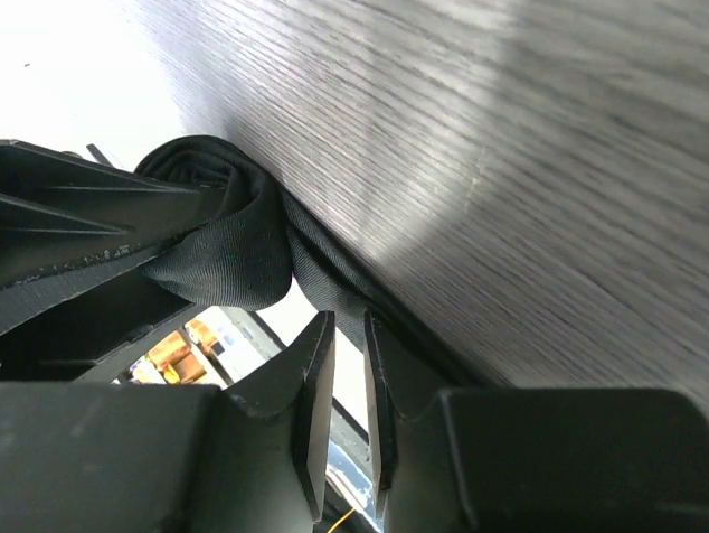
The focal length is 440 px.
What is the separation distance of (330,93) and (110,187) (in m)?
0.094

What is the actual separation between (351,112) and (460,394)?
75 millimetres

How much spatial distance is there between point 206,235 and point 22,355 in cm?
8.3

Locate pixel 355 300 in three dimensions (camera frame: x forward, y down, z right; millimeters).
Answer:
(146, 11, 0)

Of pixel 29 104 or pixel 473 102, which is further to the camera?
pixel 29 104

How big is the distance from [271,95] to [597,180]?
0.088m

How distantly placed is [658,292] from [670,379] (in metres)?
0.018

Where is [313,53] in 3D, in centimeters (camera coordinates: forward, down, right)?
(9.3, -4.5, -0.9)

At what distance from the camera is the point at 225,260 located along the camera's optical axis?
139 millimetres

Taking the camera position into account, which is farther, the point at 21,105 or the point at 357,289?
the point at 21,105

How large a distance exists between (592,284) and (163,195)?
0.130 metres

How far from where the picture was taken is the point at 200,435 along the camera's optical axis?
0.034 metres

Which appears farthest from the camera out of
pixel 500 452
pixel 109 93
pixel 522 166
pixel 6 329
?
pixel 109 93

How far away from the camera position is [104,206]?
0.143m

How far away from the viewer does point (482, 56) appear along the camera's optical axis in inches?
2.47

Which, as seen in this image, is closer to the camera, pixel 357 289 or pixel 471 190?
pixel 471 190

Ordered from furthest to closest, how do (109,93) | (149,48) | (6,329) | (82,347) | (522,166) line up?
(109,93), (149,48), (82,347), (6,329), (522,166)

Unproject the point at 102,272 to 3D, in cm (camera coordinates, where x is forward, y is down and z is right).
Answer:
(12.7, 0.2, -7.3)

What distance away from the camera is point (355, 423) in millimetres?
309

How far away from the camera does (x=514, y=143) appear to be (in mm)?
67

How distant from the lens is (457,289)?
10.5 cm

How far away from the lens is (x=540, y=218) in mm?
72

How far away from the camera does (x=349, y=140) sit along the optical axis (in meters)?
0.103
